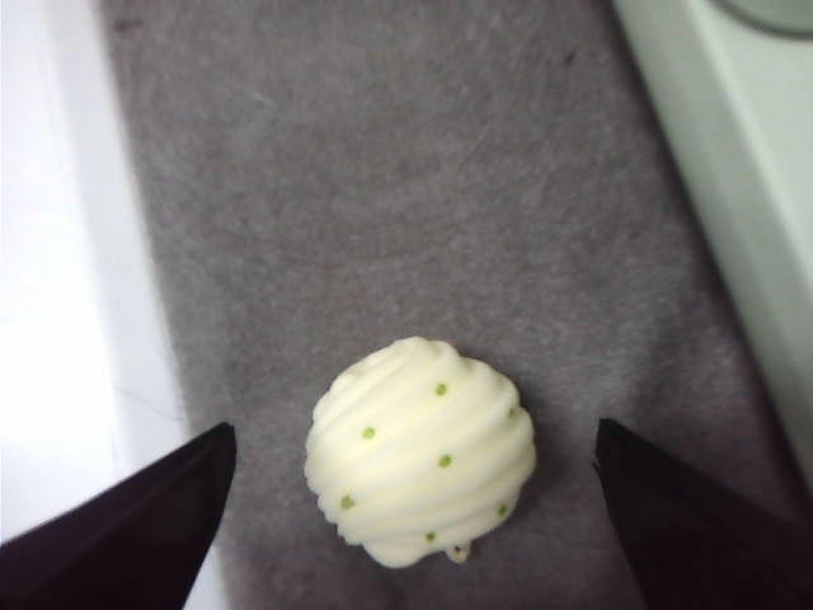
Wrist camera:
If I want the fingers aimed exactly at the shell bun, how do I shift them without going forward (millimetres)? right by 0 / down by 10
